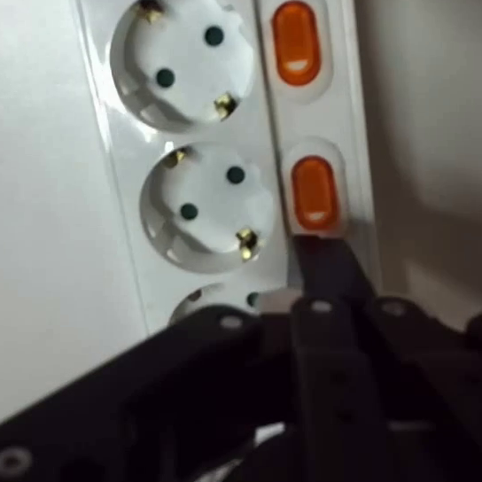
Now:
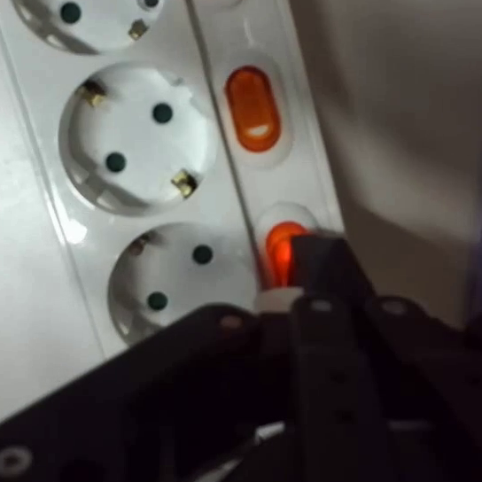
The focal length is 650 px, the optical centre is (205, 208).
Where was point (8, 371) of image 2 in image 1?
[77, 240]
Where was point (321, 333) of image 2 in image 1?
on the gripper
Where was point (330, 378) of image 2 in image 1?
on the gripper
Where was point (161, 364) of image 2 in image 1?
on the gripper
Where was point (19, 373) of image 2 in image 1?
[86, 242]
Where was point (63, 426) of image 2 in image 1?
on the gripper
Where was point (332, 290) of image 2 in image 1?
on the gripper
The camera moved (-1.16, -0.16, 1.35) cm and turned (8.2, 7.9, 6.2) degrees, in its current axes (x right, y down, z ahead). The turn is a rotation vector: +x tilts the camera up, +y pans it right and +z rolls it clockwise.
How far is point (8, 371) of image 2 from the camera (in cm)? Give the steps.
Match in image 1: (77, 240)
Lens distortion: small
With the camera's turn undone = (77, 240) rotated by (-8.2, -7.9, -6.2) degrees = (-13, 357)
Shift in x = -13 - 8 = -21 px
Pixels from centre = -13 - 205 = -218 px
Depth = (focal length × move right - pixels from centre × move ahead) / shift = (650 × (-1.16) - (-218) × 1.35) / (-21) = (-754 - (-294.3)) / (-21) = -459.7 / (-21) = 21.9 cm
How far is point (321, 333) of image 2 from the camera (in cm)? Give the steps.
Match in image 1: it moves with the camera, so can't triangulate
Depth ≈ 11.9 cm
